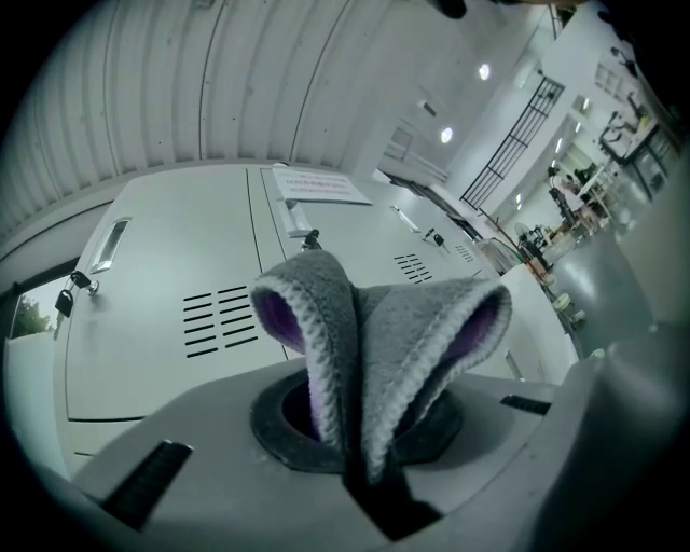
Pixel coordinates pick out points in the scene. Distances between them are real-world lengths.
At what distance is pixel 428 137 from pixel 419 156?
2.081ft

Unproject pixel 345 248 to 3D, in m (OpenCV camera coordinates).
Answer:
(-0.004, -0.038, 0.243)

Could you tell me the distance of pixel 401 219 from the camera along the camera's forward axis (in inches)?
15.56

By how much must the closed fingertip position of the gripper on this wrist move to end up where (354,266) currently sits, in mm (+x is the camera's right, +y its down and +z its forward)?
(0, -63, 115)

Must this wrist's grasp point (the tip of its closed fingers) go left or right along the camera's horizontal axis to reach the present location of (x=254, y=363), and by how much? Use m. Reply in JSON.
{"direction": "left", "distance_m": 0.085}

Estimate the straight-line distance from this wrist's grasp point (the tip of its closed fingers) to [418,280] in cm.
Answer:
19.3

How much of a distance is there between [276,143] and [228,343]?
158.7 cm

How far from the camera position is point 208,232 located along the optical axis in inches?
6.65

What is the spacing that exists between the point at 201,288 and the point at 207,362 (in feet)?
0.242

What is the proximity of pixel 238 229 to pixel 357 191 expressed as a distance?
1.035 ft

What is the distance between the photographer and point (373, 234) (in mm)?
297

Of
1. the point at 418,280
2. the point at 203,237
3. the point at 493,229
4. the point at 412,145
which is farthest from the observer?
the point at 493,229

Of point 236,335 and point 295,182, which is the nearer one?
point 236,335

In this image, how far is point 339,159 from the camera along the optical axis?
143.1 cm

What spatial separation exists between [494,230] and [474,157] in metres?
2.572

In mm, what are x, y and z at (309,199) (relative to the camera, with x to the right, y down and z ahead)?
(-74, -142, 292)

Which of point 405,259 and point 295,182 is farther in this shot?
point 295,182

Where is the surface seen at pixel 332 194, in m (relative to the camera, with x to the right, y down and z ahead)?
(-0.035, -0.176, 0.338)

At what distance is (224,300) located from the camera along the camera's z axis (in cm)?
13.4

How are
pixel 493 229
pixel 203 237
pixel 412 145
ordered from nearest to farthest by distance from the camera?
pixel 203 237 → pixel 412 145 → pixel 493 229

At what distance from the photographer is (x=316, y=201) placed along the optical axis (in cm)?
30.2

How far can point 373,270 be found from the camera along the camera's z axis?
0.771 ft

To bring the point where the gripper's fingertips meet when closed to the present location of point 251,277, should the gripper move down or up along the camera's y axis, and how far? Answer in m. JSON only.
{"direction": "up", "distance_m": 0.049}

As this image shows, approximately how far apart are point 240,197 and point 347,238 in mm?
195

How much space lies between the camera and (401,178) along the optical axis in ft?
14.613

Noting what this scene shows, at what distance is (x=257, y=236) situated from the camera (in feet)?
0.640
